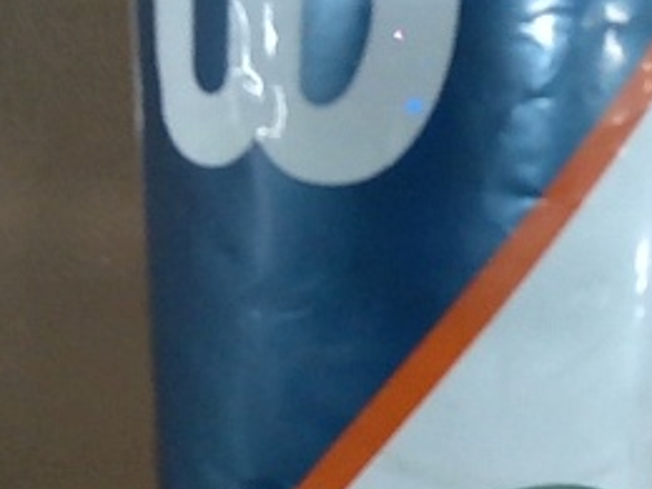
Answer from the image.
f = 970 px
1. Find a can. Give the pixel, then the depth in centimeters.
(462,252), 8.4 cm
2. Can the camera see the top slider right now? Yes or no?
no
